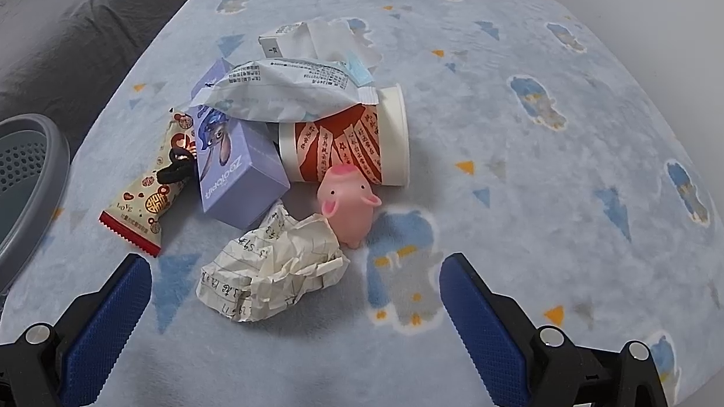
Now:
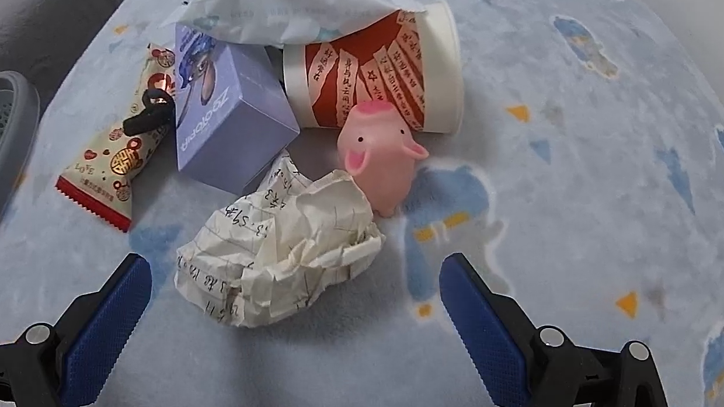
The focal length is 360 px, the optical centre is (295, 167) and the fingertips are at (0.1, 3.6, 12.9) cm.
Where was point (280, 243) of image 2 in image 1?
[276, 262]
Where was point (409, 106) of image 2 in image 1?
[369, 168]
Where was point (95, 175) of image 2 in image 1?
[133, 212]
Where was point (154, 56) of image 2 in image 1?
[176, 120]
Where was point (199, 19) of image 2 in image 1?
[219, 102]
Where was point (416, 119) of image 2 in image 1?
[375, 176]
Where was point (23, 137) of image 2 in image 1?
[57, 176]
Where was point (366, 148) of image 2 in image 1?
[336, 198]
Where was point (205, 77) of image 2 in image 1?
[222, 145]
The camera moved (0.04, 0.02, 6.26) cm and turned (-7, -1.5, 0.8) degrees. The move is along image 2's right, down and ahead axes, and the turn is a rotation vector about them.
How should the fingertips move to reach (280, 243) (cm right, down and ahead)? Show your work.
Same point in image 1: (276, 262)
Lens distortion: small
With the camera's turn undone = (276, 262) rotated by (7, 1.5, -0.8) degrees = (287, 216)
Parallax in y = 216 - 243 = -27 px
Pixels from centre = 216 - 167 = 49 px
Depth = (focal length * move down - pixels from centre * move ahead) / parallax = (360 * 0.02 - 49 * 6.26) / (-27) = (7.2 - 306.74) / (-27) = -299.54 / (-27) = 11.1 cm
Right of the camera = (x - centre x) * depth / focal length = (280 - 295) * 11.1 / 360 = -0.5 cm
Down from the camera = (y - centre y) * depth / focal length = (243 - 167) * 11.1 / 360 = 2.3 cm
From the fingertips = (right, down, depth) - fingertips = (-0.5, 2.3, 11.1) - (0.1, 3.6, 12.9) = (-0.6, -1.3, -1.8) cm
Between the fingers? maybe
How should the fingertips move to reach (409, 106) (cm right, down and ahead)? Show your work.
Same point in image 1: (369, 168)
Lens distortion: too large to triangulate
Estimated depth ≈ 15.3 cm
Right of the camera ≈ 5.0 cm
Down from the camera ≈ -2.7 cm
From the fingertips = (right, down, depth) - fingertips = (5.0, -2.7, 15.3) - (0.1, 3.6, 12.9) = (4.9, -6.3, 2.4) cm
Between the fingers? no
